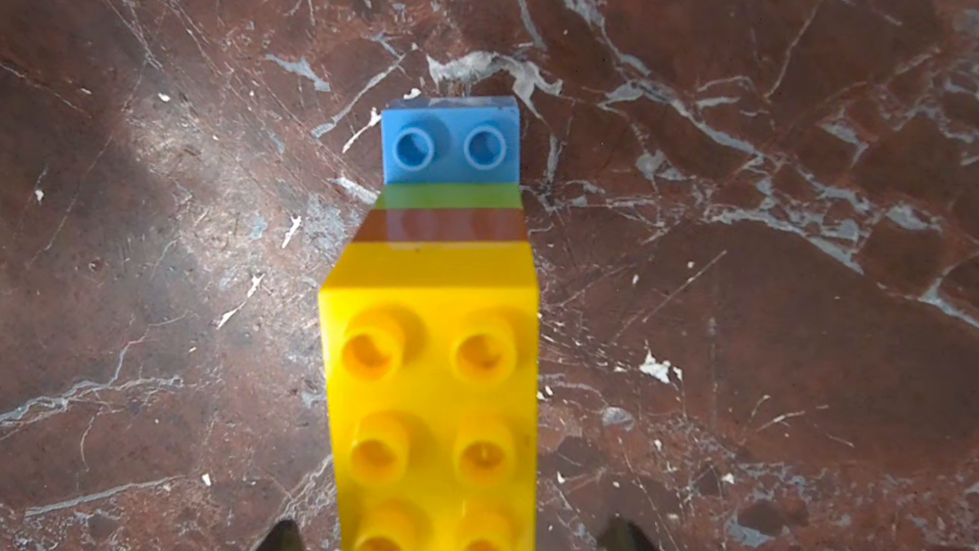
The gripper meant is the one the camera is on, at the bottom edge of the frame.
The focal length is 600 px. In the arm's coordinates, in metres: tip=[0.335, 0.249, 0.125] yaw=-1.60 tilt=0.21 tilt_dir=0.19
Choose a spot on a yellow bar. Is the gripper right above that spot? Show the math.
Yellow bar: pixel (435, 433)
Spot straight below the gripper: (453, 547)
Offset right in the image ≈ -0.004 m
Offset up in the image ≈ 0.020 m
Image right, in the arm's axes = (cos(yaw), sin(yaw)) = (cos(-1.60), sin(-1.60)) = (-0.029, -1.000)
Image up, in the arm's axes = (-sin(yaw), cos(yaw)) = (1.000, -0.029)
Move = offset right · image right + offset up · image up = -0.004 · (-0.029, -1.000) + 0.020 · (1.000, -0.029) = (0.020, 0.003) m
Goal = tip + move = (0.335, 0.249) + (0.020, 0.003) = (0.355, 0.252) m
Length of the move = √(0.020² + 0.003²) = 0.02022 m
Lined up (within 0.02 m)? 0.02022 ≥ 0.02, so no
